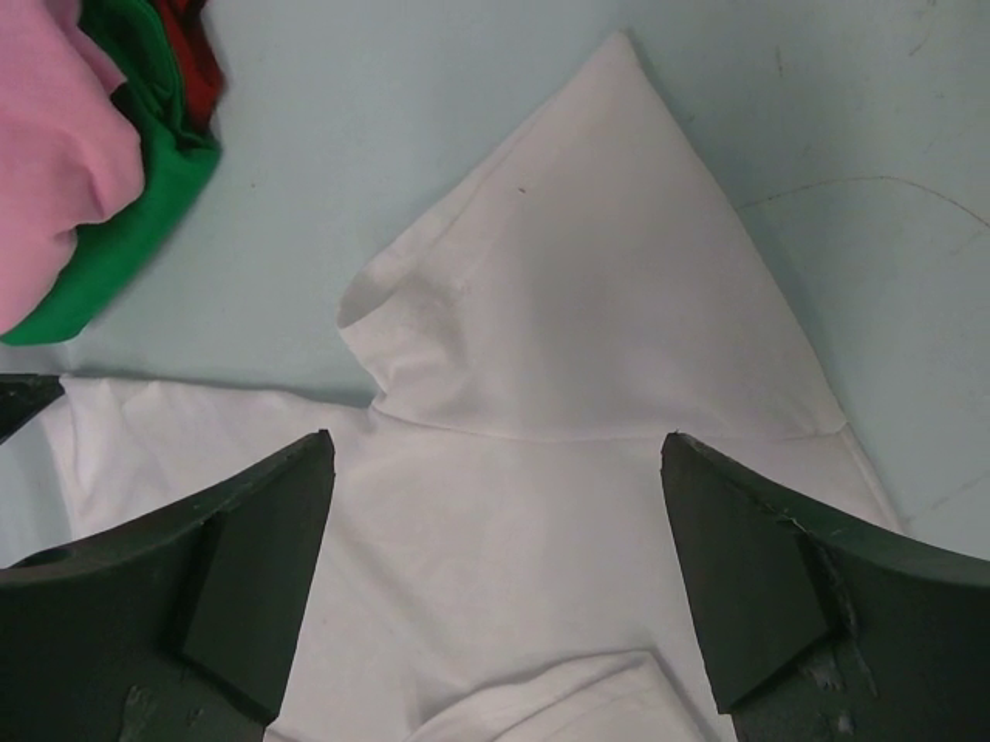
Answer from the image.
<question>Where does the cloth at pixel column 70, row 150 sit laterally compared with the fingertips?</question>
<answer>Left: 19 centimetres.</answer>
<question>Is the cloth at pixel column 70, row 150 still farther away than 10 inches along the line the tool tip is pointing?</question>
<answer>No.</answer>
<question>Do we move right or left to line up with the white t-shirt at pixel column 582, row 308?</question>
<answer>Right.</answer>
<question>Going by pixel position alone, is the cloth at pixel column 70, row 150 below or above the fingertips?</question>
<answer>Above.</answer>
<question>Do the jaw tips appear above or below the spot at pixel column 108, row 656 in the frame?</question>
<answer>Above.</answer>
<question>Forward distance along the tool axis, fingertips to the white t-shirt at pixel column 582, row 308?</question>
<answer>~7 centimetres.</answer>
